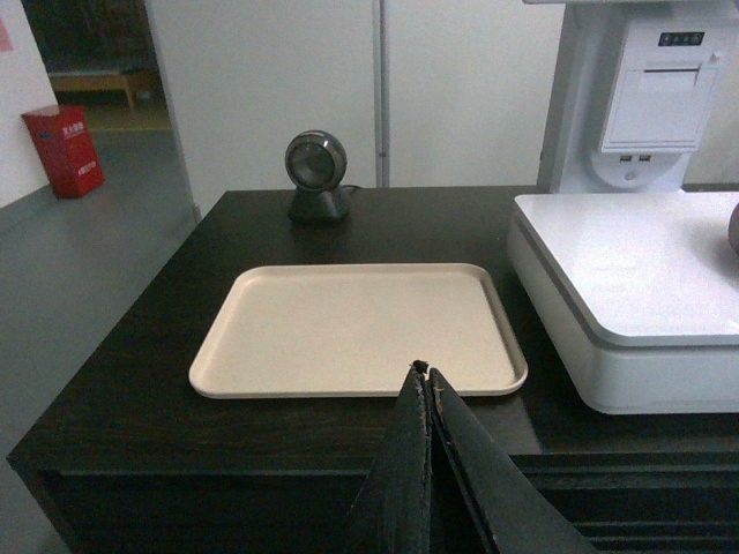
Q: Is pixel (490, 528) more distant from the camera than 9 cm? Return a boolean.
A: False
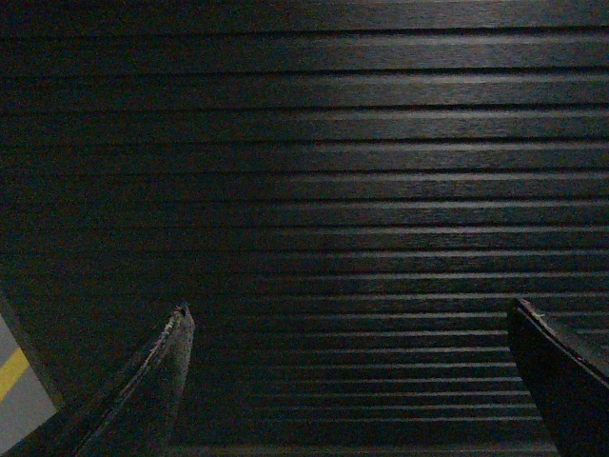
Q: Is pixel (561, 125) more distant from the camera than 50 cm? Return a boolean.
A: False
